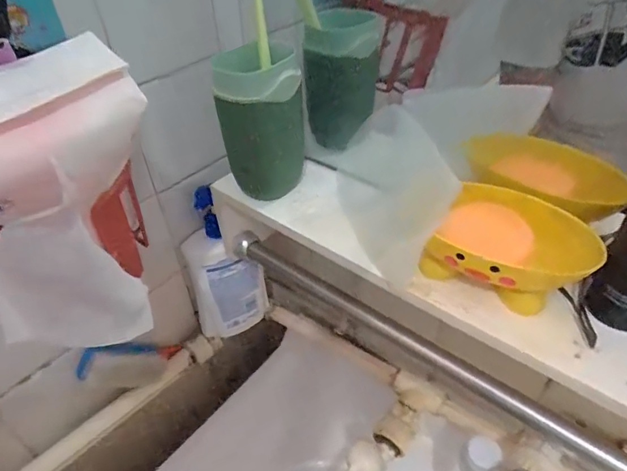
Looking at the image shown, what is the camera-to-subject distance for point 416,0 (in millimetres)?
506

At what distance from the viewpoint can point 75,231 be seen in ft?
0.781

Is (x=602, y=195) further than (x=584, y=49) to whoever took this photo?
No

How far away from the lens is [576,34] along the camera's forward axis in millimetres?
663

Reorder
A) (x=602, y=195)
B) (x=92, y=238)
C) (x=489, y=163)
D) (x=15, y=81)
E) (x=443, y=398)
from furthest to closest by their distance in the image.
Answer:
(x=443, y=398)
(x=489, y=163)
(x=602, y=195)
(x=92, y=238)
(x=15, y=81)

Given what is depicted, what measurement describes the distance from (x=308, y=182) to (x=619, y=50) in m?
0.563

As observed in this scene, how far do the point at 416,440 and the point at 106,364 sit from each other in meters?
0.376

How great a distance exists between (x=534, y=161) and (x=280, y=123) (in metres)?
0.207

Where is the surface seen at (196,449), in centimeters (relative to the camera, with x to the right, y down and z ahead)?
(-14.6, 26.6, 55.9)

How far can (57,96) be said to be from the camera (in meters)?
0.205

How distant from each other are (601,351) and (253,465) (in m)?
0.438

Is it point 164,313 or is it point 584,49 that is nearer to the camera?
point 164,313

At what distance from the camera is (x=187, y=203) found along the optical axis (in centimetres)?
49.3

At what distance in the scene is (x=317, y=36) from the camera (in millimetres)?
448

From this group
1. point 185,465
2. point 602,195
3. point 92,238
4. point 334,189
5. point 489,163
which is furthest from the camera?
point 185,465

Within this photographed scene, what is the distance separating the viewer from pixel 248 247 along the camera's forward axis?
0.466 meters

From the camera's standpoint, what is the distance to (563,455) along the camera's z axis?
391 millimetres

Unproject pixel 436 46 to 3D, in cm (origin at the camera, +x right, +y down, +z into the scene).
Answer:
(15.2, -23.4, 55.7)

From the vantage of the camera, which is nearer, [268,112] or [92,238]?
[92,238]

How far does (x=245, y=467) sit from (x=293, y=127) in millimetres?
425

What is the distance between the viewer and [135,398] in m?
0.502

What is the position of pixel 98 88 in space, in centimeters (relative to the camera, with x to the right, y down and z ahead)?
(-10.4, -7.1, 21.6)

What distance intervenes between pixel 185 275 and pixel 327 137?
0.833 ft
